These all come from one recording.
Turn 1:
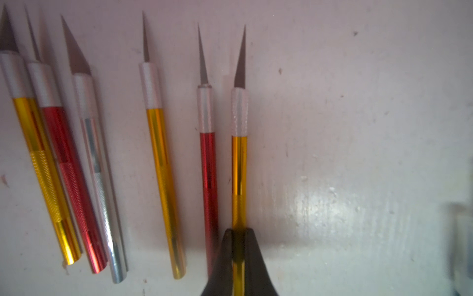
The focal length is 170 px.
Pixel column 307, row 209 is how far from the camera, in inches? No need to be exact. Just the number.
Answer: 4
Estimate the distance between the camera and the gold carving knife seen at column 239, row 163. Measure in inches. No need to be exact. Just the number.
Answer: 3
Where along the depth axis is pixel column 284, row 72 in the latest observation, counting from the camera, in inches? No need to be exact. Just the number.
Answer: 3
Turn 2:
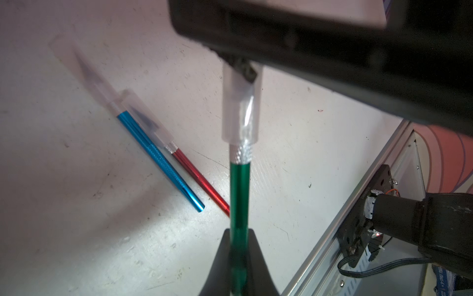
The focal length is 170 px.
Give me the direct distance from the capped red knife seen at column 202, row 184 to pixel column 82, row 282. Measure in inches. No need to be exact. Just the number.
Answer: 4
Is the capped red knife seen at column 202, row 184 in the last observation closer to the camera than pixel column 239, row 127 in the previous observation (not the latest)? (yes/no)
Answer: No
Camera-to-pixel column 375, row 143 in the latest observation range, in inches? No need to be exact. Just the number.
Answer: 13
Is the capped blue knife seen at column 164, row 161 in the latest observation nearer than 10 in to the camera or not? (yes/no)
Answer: Yes
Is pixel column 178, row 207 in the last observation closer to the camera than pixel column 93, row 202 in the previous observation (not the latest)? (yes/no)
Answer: No
